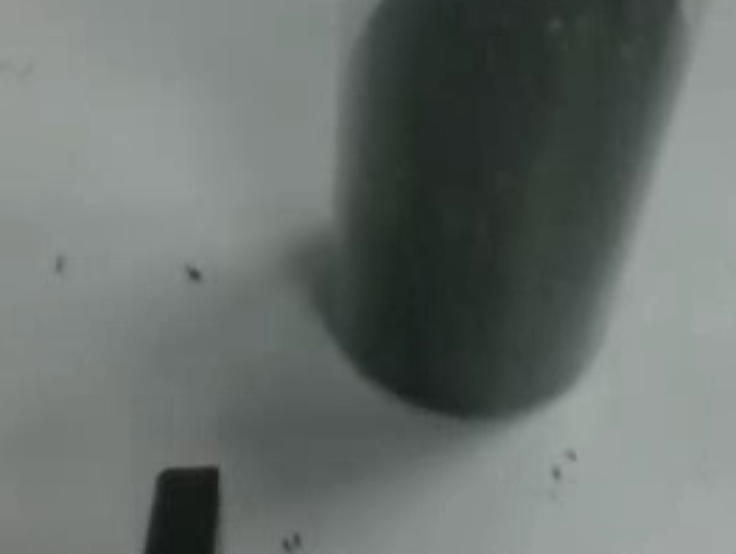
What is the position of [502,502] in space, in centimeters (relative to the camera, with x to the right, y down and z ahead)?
(2.9, 4.8, 36.4)

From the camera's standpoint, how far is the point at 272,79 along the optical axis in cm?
42.4

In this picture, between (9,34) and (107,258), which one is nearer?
(107,258)

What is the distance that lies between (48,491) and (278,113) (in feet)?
0.37

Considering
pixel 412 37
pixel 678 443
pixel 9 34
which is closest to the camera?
pixel 412 37

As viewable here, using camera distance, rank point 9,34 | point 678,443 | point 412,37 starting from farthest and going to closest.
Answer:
point 9,34, point 678,443, point 412,37

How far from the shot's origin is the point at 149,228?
1.307 ft

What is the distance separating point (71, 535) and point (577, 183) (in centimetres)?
13.2

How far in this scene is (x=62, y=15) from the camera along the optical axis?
0.43 metres

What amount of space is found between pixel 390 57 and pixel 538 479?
0.390ft

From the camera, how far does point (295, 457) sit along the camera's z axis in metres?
0.37

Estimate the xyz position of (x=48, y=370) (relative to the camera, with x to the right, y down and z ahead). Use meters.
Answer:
(-0.071, 0.021, 0.376)

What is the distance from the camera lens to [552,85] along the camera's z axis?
279 mm

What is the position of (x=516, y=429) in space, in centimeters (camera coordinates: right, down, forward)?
(3.2, 3.3, 37.3)

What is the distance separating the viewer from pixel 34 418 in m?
0.37

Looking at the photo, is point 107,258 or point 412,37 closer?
point 412,37

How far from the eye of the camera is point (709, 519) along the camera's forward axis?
0.36 metres

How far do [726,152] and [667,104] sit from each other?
0.11 m

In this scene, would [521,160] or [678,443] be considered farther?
[678,443]

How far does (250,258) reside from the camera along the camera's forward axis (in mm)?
395

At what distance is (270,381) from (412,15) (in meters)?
0.13

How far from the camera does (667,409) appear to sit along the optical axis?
1.239 feet

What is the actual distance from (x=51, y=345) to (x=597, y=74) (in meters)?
0.16
